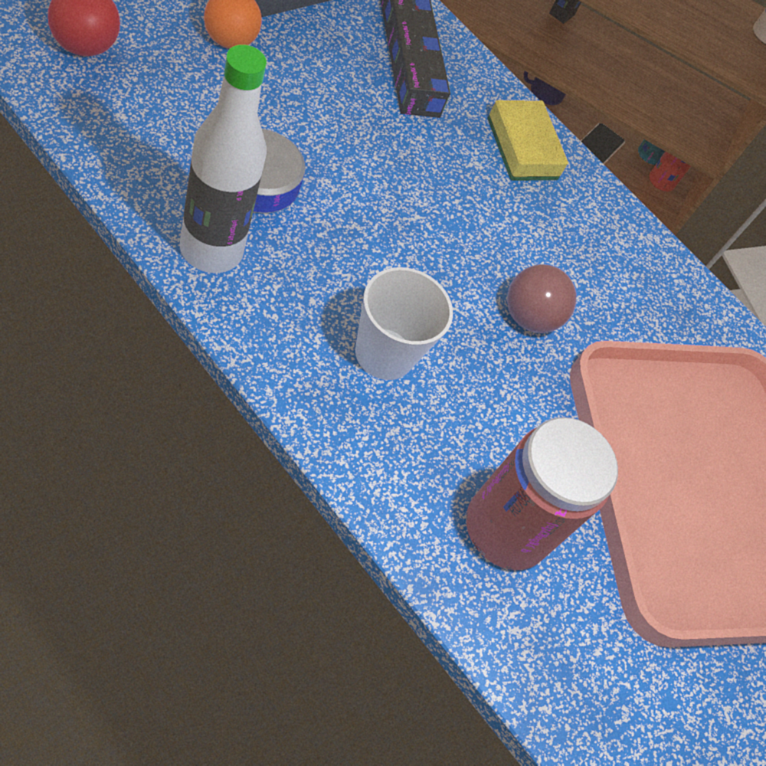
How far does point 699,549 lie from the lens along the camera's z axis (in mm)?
898

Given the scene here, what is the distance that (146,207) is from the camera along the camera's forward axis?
93.3 centimetres

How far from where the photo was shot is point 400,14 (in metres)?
1.11

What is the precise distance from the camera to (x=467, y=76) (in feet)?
3.76

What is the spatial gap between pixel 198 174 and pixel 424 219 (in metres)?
0.28

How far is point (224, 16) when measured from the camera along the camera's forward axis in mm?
1022

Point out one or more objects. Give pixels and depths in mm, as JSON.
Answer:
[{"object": "cup", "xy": [402, 316], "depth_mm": 913}, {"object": "sponge", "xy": [527, 140], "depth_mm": 1073}]

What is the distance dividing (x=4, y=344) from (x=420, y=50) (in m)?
1.12

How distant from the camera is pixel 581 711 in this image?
795mm

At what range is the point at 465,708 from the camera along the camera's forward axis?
174.5 cm

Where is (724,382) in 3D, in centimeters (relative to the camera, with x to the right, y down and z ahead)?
(34.9, 0.0, 100.7)

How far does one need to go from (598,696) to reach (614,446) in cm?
23.7

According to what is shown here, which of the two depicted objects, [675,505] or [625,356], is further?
[625,356]

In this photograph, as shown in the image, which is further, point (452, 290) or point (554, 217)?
point (554, 217)

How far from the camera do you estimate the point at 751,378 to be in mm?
1019

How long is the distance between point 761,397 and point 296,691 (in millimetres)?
1002

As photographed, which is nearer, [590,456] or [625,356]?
[590,456]

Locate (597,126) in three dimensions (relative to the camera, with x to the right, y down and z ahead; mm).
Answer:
(498, -598, 2292)
